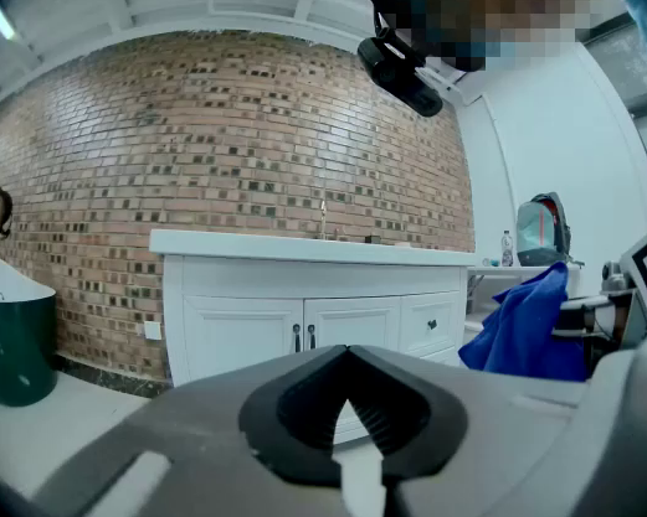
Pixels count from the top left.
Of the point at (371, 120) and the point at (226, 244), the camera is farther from the point at (371, 120).
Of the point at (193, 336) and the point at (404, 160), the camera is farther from the point at (404, 160).
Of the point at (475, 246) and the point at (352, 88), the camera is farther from the point at (475, 246).
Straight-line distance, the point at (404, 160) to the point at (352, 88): 26.1 in.
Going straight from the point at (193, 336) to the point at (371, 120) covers 58.0 in.
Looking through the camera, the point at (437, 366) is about 2.8 in away.
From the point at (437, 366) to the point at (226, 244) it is 15.9 in.
